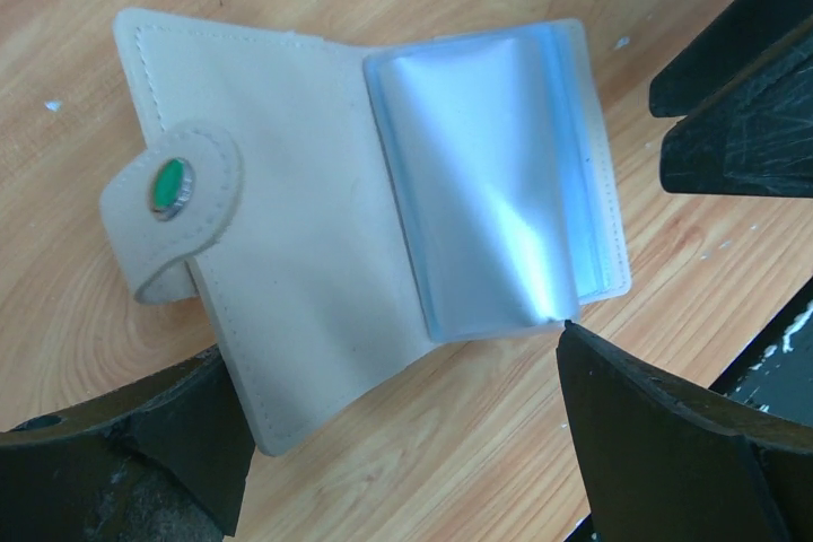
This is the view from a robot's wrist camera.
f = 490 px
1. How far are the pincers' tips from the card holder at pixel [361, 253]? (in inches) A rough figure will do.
The fingertips are 1 inch from the card holder at pixel [361, 253].
